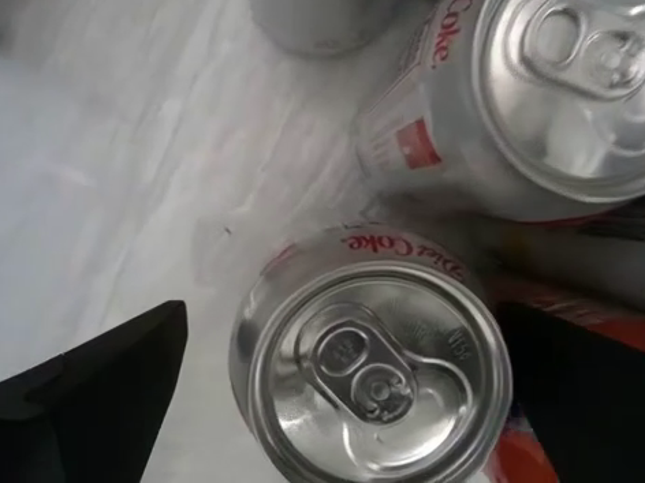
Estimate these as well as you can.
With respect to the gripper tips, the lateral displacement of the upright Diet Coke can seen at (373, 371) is 5 mm to the right.
